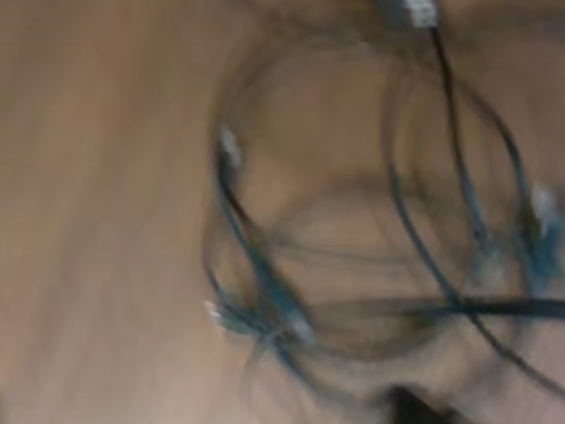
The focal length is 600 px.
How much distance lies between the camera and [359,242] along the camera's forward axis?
0.318 metres

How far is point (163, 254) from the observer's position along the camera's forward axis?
1.159 feet

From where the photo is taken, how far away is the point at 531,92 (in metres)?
0.302

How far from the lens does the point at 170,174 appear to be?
359mm

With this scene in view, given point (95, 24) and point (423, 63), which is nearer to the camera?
point (423, 63)

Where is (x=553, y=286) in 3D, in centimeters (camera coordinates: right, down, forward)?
(12.0, 3.3, 28.9)

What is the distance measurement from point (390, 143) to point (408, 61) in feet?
0.147

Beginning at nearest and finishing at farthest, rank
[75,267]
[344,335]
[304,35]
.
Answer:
[344,335], [304,35], [75,267]

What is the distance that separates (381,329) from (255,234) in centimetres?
8.4

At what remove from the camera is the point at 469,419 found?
0.292 meters

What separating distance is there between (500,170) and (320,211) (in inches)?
3.50

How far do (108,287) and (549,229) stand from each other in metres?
0.243

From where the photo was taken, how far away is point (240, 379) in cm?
32.8

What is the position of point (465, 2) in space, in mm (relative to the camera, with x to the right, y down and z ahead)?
(92, -108, 318)

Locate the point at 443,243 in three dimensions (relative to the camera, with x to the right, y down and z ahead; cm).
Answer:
(7.7, 1.5, 30.5)

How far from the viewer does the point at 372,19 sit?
33.2cm

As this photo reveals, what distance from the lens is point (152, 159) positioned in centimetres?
36.5

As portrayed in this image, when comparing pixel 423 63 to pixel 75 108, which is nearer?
pixel 423 63

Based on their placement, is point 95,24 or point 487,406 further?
point 95,24

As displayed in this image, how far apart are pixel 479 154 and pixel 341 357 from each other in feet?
0.401

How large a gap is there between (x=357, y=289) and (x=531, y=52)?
143 mm

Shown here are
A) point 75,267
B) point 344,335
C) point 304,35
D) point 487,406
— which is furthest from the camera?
point 75,267

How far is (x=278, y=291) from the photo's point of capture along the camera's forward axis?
328mm
